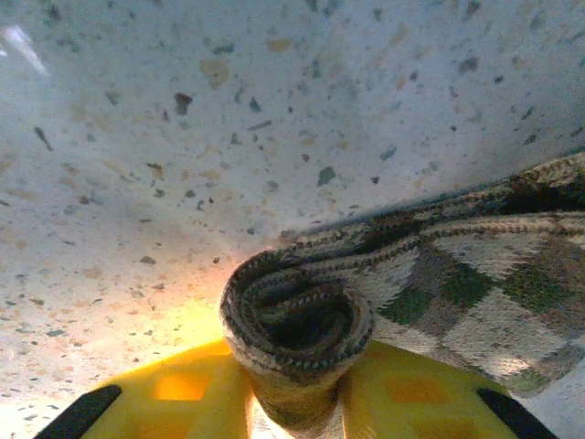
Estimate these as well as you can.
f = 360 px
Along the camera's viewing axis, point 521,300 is 3.3 inches out.
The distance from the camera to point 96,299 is 3.1 inches.
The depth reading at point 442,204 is 3.0 inches.
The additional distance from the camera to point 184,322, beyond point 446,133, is 1.1 inches.
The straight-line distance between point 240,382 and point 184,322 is 1.2 inches.
